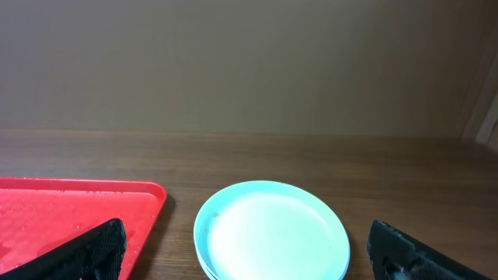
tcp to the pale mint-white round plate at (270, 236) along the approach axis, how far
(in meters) Something like 0.172 m.
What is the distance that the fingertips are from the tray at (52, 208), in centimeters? approx 40.5 cm
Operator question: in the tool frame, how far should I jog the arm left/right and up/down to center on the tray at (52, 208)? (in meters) Move the gripper 0.290 m to the left and 0.177 m down.
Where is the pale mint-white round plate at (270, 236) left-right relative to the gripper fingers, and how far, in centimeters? I'd say 2.9 cm to the right.
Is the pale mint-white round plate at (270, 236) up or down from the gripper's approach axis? Go down.
